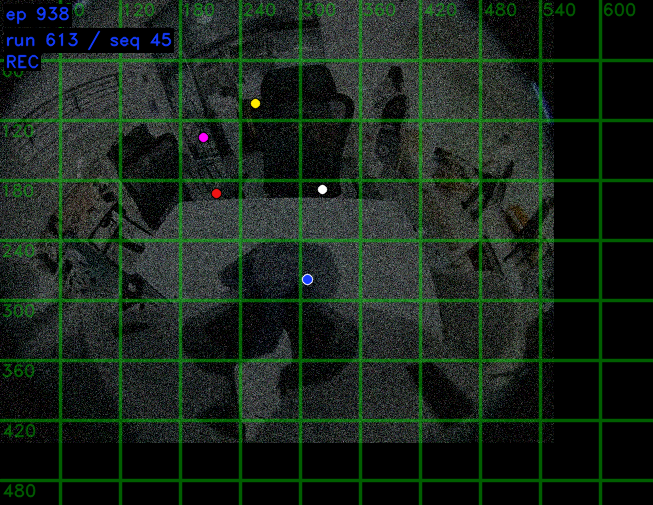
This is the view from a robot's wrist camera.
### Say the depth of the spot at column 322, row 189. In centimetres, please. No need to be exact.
74

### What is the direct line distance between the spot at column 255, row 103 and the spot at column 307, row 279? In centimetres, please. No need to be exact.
81

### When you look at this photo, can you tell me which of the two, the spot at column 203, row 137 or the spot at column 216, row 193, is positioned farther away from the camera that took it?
spot at column 203, row 137

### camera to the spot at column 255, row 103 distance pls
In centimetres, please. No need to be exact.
53

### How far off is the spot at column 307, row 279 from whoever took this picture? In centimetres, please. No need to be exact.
10

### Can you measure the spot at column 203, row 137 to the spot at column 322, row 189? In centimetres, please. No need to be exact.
334

